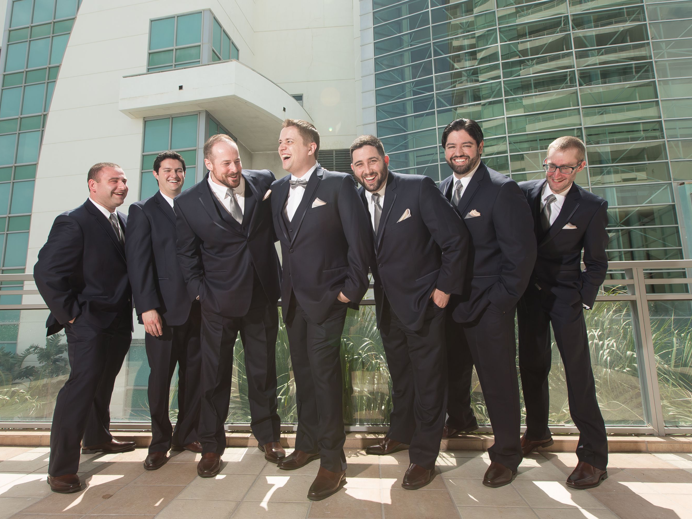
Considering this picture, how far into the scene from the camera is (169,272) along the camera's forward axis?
10.3ft

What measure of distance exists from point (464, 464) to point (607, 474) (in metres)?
0.87

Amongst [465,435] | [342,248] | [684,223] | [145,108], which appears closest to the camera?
[342,248]

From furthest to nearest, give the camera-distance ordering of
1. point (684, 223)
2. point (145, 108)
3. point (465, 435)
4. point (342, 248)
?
1. point (684, 223)
2. point (145, 108)
3. point (465, 435)
4. point (342, 248)

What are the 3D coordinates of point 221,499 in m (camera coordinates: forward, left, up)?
(2.50, 0.72, -1.39)

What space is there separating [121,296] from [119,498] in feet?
4.30

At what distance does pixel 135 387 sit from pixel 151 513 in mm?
1698

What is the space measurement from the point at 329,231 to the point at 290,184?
44 centimetres

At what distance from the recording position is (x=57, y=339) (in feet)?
12.9

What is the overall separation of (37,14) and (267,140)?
10.2m

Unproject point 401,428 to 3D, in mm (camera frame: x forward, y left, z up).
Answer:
(3146, -394, -1212)

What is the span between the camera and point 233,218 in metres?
2.93

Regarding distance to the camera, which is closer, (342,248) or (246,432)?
(342,248)

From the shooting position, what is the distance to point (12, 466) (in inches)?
124

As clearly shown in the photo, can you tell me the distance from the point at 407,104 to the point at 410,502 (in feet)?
66.9

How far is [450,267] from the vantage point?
8.58 ft

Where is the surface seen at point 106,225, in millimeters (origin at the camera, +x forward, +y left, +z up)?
(3123, 1746, 245)

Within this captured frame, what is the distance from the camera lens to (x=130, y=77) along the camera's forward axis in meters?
14.6

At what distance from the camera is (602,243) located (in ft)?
9.09

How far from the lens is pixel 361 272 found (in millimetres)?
2611

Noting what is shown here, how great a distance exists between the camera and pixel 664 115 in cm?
1893

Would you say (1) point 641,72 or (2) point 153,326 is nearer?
(2) point 153,326

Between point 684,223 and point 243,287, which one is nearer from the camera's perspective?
point 243,287
